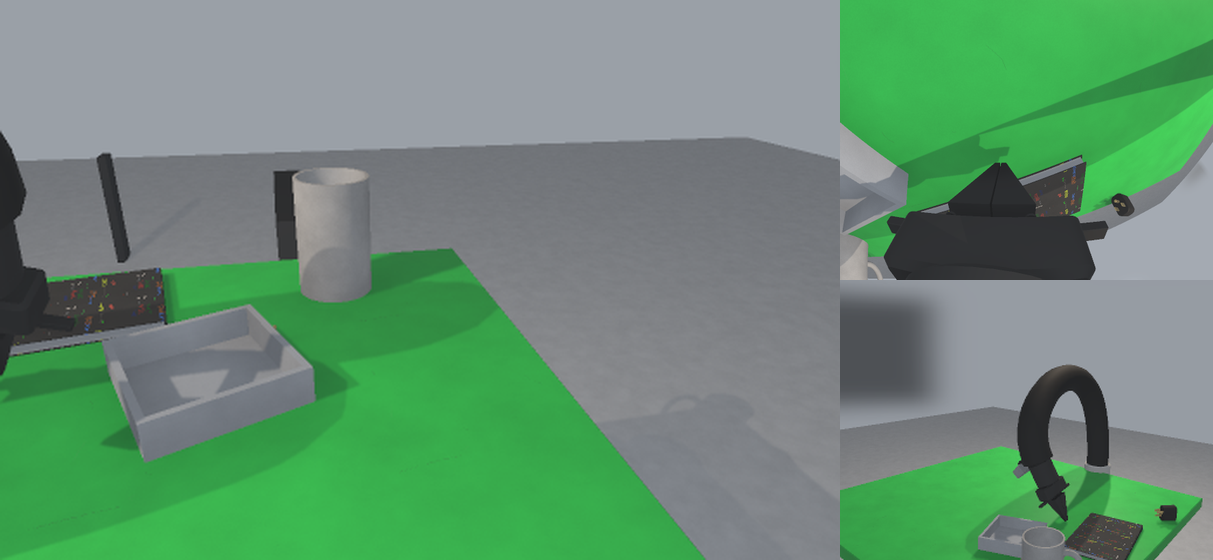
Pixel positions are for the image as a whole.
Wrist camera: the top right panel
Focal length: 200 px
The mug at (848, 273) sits 0.14 meters from the camera.
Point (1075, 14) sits 0.09 meters from the camera.
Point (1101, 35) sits 0.11 meters from the camera.
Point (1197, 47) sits 0.13 meters from the camera.
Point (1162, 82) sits 0.15 meters from the camera.
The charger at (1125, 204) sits 0.29 meters from the camera.
